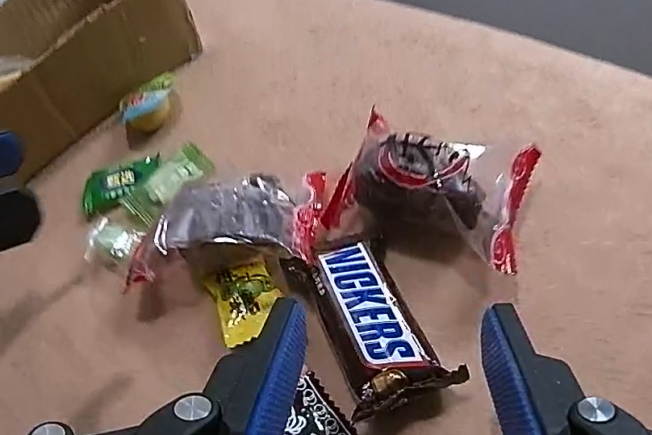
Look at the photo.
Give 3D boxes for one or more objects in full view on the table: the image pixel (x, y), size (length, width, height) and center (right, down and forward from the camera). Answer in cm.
- chocolate snack in clear wrapper: [434, 186], [7.3, 5.0, 3.3], [3.9, -1.2, 18.1] cm
- chocolate snack in clear wrapper: [244, 215], [8.0, 4.2, 2.8], [-4.2, 0.4, 19.6] cm

